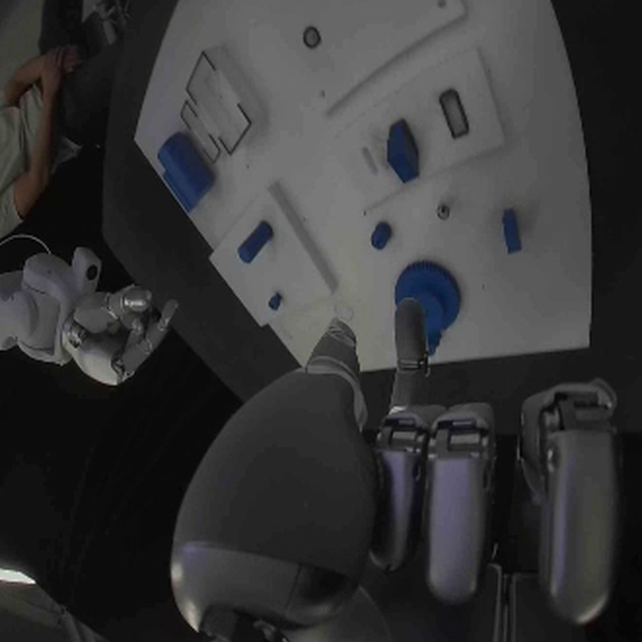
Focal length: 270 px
is the camera less than 0.3 m away from point [565, 321]
Answer: yes
Is point [580, 249] less than 0.07 m from the camera?
Answer: no
Nearer to camera: point [172, 292], or point [434, 218]?
Answer: Looks like point [434, 218].
Is point [234, 107] less than 0.1 m from the camera?
Answer: no
How far does the camera sit from point [310, 195] in meters?
Answer: Estimated at 0.231 m.
